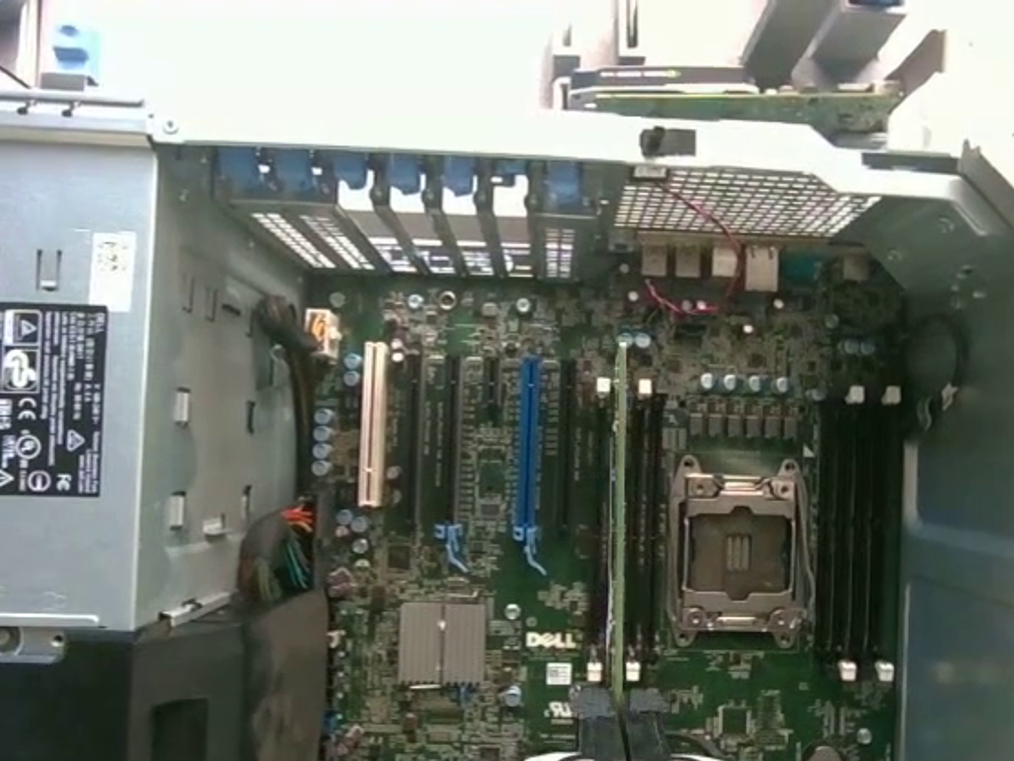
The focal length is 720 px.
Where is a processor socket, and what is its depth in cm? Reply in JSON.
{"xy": [734, 523], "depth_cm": 38.9}
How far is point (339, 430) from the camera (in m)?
0.383
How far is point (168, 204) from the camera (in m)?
0.249
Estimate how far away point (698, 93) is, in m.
0.335
